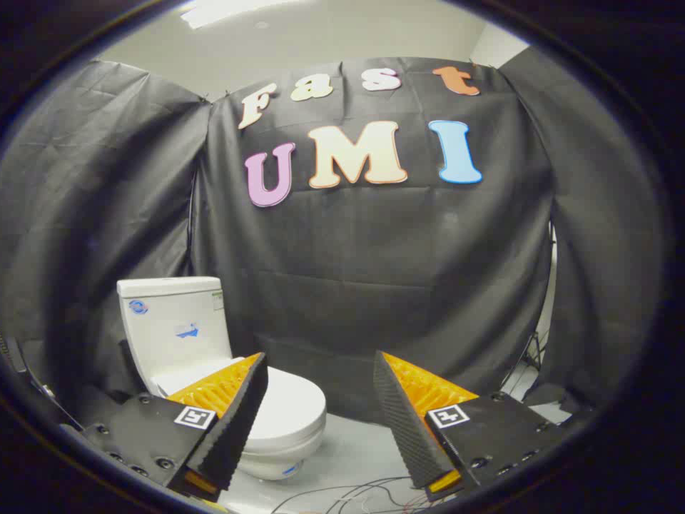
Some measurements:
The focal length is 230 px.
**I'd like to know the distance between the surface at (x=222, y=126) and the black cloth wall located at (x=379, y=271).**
125.1 cm.

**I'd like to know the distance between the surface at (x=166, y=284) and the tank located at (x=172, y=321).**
11.4 cm.

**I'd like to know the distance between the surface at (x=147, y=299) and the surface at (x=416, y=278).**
76.4 cm.

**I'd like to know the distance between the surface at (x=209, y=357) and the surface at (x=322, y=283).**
48.5 cm.

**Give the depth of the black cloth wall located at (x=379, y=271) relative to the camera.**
75.3 cm.

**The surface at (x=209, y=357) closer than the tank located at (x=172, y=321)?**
Nope.

